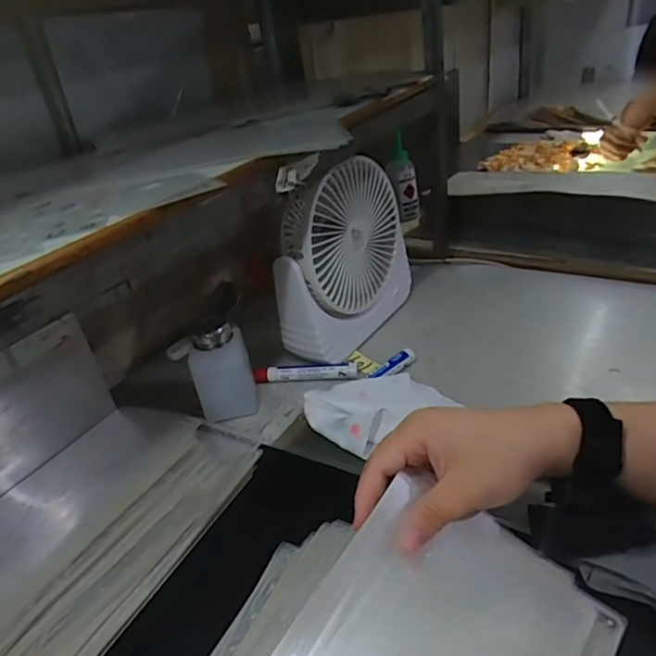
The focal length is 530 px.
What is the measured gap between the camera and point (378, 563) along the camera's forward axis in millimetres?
329

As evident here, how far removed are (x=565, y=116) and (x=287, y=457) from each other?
5.070 feet

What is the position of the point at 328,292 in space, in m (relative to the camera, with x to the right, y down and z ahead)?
(0.000, -0.037, 0.553)

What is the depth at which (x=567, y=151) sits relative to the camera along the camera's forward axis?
1323mm

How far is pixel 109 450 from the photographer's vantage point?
48.0 centimetres

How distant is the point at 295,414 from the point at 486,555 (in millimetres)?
248

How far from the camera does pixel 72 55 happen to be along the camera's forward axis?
1.844 ft

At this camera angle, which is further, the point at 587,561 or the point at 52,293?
the point at 587,561

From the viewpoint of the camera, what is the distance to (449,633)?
0.305 metres

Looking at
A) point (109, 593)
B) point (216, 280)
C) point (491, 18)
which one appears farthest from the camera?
point (491, 18)

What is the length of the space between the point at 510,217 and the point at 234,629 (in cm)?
65.2

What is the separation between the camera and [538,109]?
5.789 feet

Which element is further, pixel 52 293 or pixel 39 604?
pixel 39 604

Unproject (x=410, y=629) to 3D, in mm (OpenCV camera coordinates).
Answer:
(47, 173, 306)

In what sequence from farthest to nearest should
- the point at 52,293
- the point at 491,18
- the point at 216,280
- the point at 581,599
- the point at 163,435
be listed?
the point at 491,18, the point at 216,280, the point at 163,435, the point at 581,599, the point at 52,293

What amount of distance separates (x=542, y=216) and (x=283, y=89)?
413 millimetres

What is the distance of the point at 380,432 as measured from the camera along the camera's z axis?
0.477 metres

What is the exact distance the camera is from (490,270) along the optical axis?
75.3 centimetres

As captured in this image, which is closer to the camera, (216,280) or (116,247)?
(116,247)

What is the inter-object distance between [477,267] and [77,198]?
0.556m

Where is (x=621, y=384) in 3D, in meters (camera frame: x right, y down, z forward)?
(0.285, 0.054, 0.516)

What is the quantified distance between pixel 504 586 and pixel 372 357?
31.1 centimetres

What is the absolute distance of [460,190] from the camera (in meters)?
0.880
